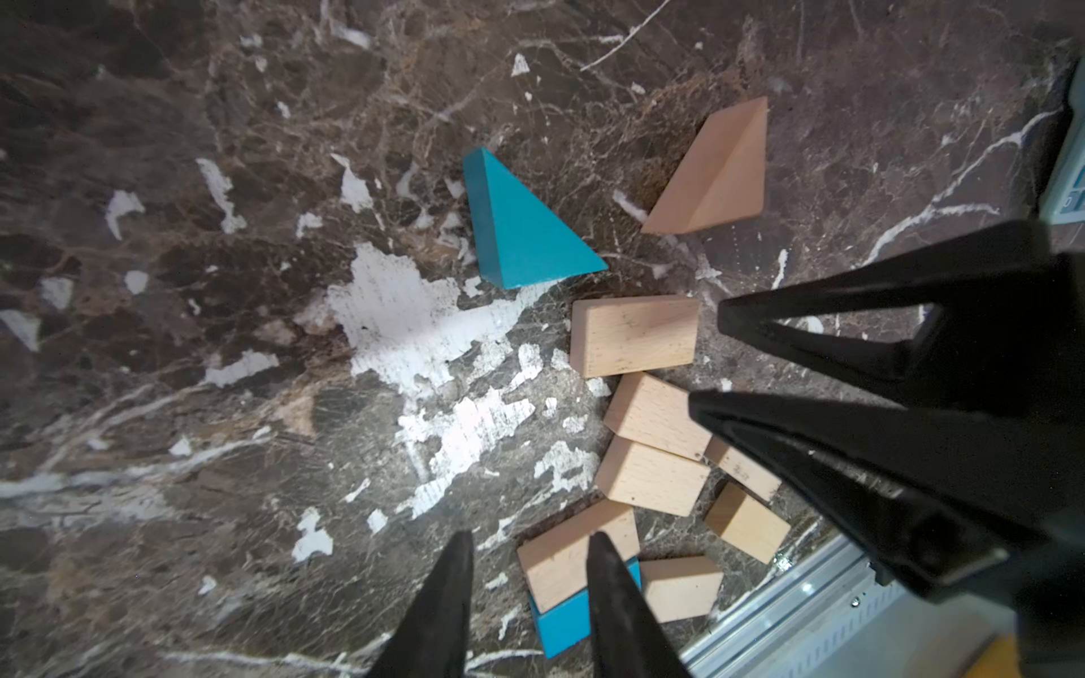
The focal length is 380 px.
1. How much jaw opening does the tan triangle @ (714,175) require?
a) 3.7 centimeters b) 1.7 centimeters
a)
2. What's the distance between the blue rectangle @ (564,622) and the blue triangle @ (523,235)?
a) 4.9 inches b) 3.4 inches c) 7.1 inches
c)
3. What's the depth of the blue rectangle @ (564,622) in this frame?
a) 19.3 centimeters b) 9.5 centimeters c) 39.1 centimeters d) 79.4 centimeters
a)
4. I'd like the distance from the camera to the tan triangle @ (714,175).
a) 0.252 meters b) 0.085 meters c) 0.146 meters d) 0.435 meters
c)
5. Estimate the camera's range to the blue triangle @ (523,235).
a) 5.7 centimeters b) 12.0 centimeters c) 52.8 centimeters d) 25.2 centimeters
b)
